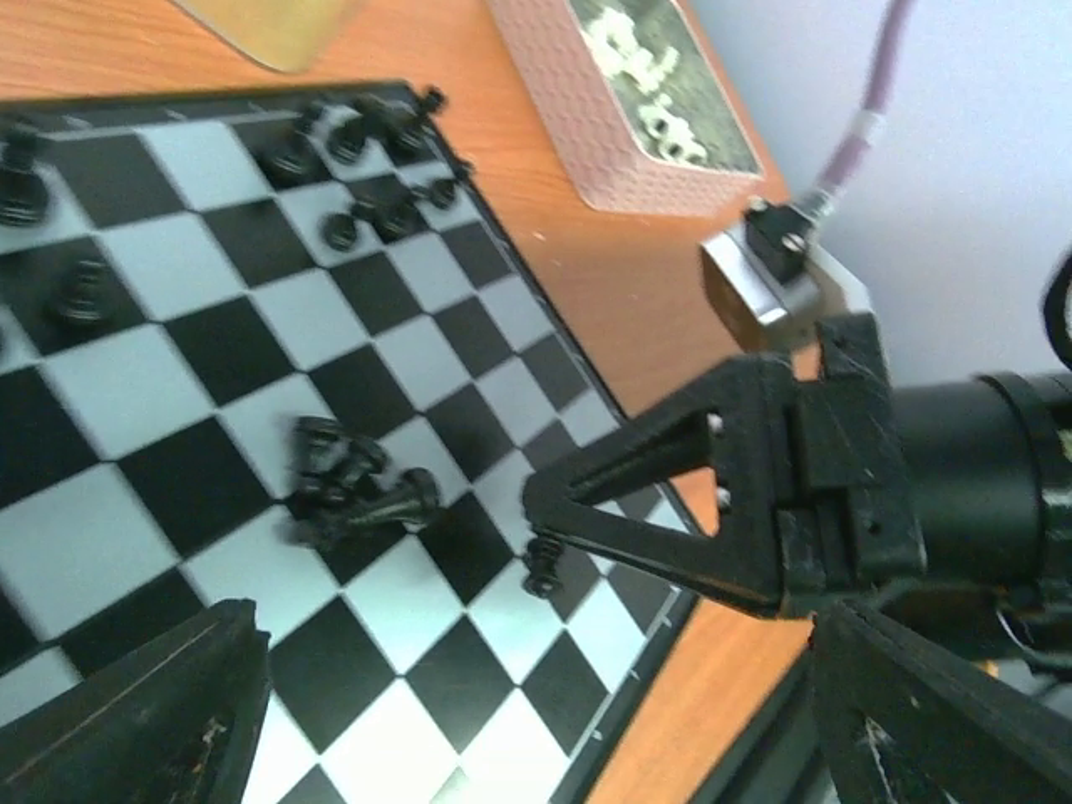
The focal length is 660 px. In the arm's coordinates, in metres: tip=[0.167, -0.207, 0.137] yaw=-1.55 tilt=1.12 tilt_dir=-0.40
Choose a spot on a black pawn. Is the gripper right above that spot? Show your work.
Black pawn: pixel (79, 305)
Where the gripper would land: (264, 705)
Gap right in the picture ≈ -0.072 m
Gap up in the picture ≈ 0.094 m
Picture right, in the arm's axes = (cos(yaw), sin(yaw)) = (cos(-1.55), sin(-1.55)) = (0.021, -1.000)
Picture up, in the arm's axes = (-sin(yaw), cos(yaw)) = (1.000, 0.021)
Move = gap right * picture right + gap up * picture up = -0.072 * (0.021, -1.000) + 0.094 * (1.000, 0.021) = (0.092, 0.074) m
Target = tip + move = (0.167, -0.207) + (0.092, 0.074) = (0.259, -0.133) m
Distance to move = sqrt(0.092^2 + 0.074^2) = 0.118 m
Lined up (within 0.02 m)? 0.118 >= 0.02, so no
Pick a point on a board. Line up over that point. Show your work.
Board: pixel (429, 682)
Where the gripper would land: (264, 705)
Gap right in the picture ≈ 0.050 m
Gap up in the picture ≈ 0.010 m
Picture right, in the arm's axes = (cos(yaw), sin(yaw)) = (cos(-1.55), sin(-1.55)) = (0.021, -1.000)
Picture up, in the arm's axes = (-sin(yaw), cos(yaw)) = (1.000, 0.021)
Move = gap right * picture right + gap up * picture up = 0.050 * (0.021, -1.000) + 0.010 * (1.000, 0.021) = (0.011, -0.050) m
Target = tip + move = (0.167, -0.207) + (0.011, -0.050) = (0.178, -0.257) m
Distance to move = sqrt(0.011^2 + (-0.050)^2) = 0.051 m
Lined up before moving (within 0.02 m)? 0.051 >= 0.02, so no
